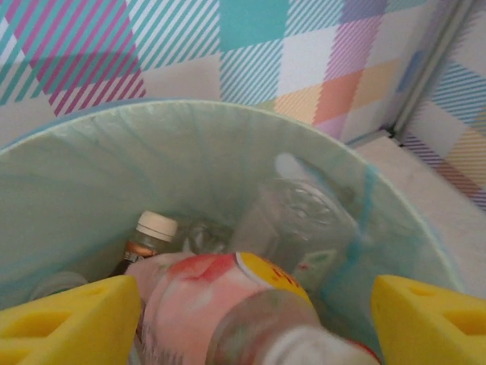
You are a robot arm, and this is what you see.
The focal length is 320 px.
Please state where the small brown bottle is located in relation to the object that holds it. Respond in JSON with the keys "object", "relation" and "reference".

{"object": "small brown bottle", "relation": "in", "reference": "pale green bin"}

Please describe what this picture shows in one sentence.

The picture shows a pale green bin holding several bottles and a clear plastic container, with yellow gripper fingers at the lower edges and a colourful checked surface behind.

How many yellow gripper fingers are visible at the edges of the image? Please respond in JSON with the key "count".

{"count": 2}

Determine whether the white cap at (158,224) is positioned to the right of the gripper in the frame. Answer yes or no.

No.

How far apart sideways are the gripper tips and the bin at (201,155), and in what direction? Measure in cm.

left by 3.9

